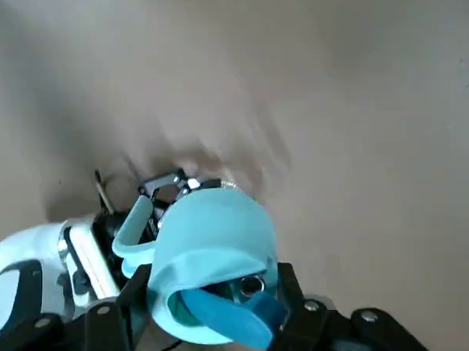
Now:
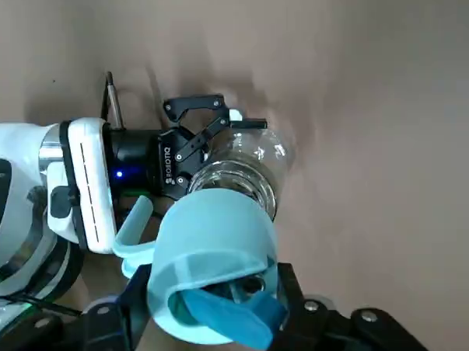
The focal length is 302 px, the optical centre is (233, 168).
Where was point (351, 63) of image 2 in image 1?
[275, 116]
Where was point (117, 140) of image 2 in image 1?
[111, 223]
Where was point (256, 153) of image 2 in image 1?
hidden
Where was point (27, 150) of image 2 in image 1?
[49, 247]
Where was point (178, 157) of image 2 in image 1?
[160, 225]
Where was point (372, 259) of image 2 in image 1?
[348, 265]
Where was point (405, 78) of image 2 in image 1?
[321, 117]
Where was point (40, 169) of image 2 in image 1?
[61, 259]
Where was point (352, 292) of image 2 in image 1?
[341, 296]
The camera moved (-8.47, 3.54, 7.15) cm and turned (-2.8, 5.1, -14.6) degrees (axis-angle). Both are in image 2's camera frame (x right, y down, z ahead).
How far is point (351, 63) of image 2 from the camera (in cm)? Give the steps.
In image 1: (275, 116)
Lens distortion: small
With the camera's turn undone = (275, 116) rotated by (2.8, -5.1, 14.6) degrees = (262, 110)
Shift in x = 262 - 351 = -89 px
Pixels from centre = 262 - 233 = 29 px
Depth = (focal length * move right - pixels from centre * move ahead) / shift = (302 * (-8.47) - 29 * 7.15) / (-89) = (-2557.94 - 207.35) / (-89) = -2765.29 / (-89) = 31.1 cm
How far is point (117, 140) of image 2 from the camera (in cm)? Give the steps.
In image 1: (111, 223)
Lens distortion: small
With the camera's turn undone = (111, 223) rotated by (2.8, -5.1, 14.6) degrees = (71, 173)
Shift in x = 71 - 117 = -46 px
Pixels from centre = 71 - 233 = -162 px
Depth = (focal length * move right - pixels from centre * move ahead) / shift = (302 * (-8.47) - (-162) * 7.15) / (-46) = (-2557.94 - (-1158.3)) / (-46) = -1399.64 / (-46) = 30.4 cm
